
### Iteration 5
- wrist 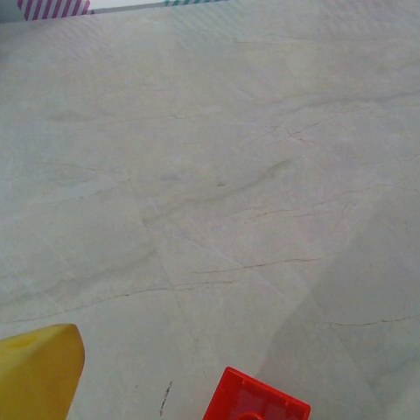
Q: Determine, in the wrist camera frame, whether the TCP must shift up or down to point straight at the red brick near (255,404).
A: Down.

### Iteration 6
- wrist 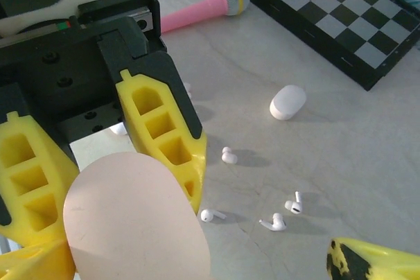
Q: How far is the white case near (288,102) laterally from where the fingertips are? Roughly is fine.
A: Right by 0.13 m.

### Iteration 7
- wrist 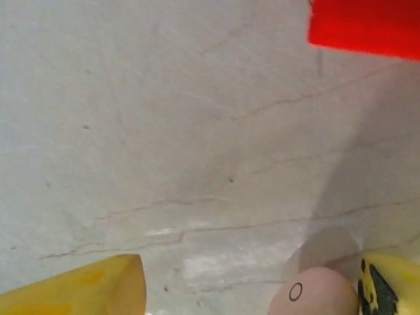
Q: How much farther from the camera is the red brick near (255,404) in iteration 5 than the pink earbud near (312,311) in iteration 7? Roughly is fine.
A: 0.03 m.

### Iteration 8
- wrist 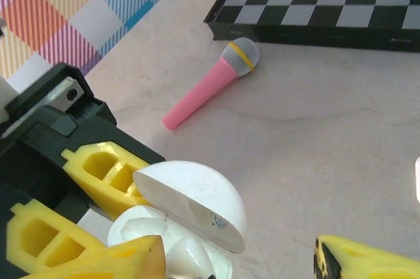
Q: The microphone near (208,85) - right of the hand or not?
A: No.
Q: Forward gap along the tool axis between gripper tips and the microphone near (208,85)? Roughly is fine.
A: 0.38 m.
